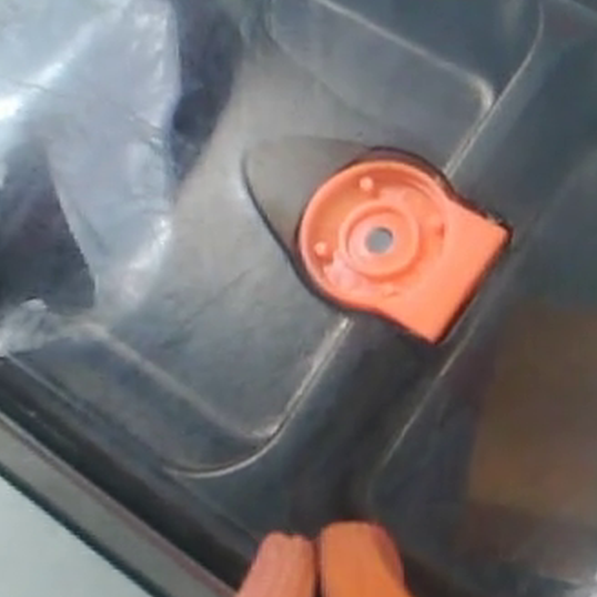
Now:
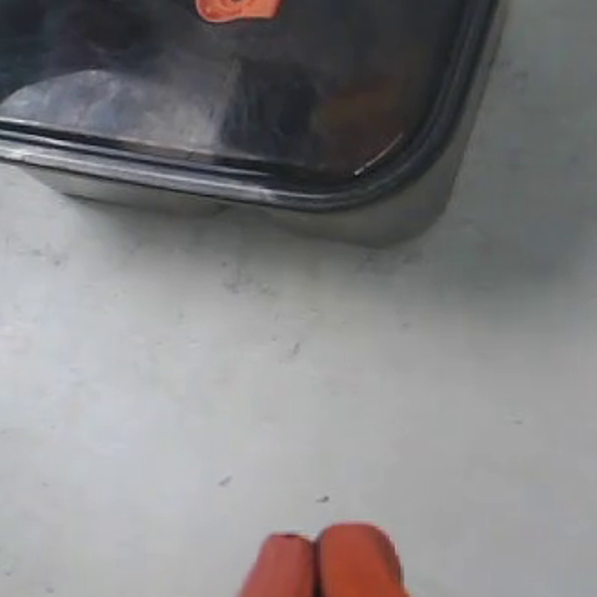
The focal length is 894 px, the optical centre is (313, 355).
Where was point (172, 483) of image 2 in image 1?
out of view
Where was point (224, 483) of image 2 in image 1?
out of view
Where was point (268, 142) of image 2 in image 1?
hidden
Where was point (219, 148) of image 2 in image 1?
hidden
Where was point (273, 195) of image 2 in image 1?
out of view
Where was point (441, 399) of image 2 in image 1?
out of view
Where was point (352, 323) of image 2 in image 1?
out of view
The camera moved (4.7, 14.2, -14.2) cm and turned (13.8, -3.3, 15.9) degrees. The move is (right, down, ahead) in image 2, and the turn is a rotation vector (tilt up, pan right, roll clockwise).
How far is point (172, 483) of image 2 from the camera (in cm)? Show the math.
Match in image 1: out of view, so can't triangulate
Depth by eye: about 33.7 cm
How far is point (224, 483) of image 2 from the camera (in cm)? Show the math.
Match in image 1: out of view, so can't triangulate
Depth by eye: about 33.1 cm
